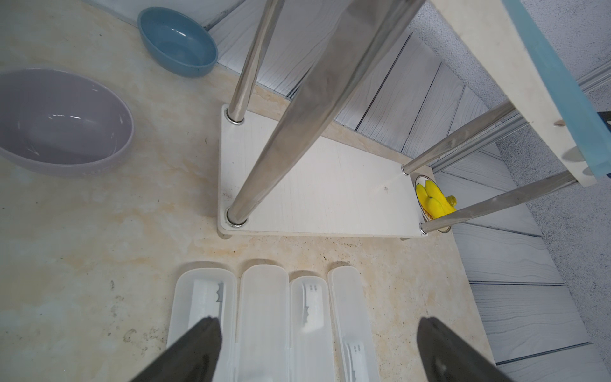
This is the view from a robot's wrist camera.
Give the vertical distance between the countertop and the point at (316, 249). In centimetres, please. 0.0
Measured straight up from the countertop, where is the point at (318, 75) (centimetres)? 27.4
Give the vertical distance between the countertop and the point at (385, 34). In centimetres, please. 31.1
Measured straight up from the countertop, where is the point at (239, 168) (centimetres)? 6.3
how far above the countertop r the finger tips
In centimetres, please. 24.9
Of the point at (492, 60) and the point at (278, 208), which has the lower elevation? point at (278, 208)
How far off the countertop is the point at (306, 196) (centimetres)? 6.2
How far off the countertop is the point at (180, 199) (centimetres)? 0.0
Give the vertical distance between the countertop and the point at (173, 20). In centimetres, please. 3.2
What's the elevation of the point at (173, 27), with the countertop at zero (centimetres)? 2.4
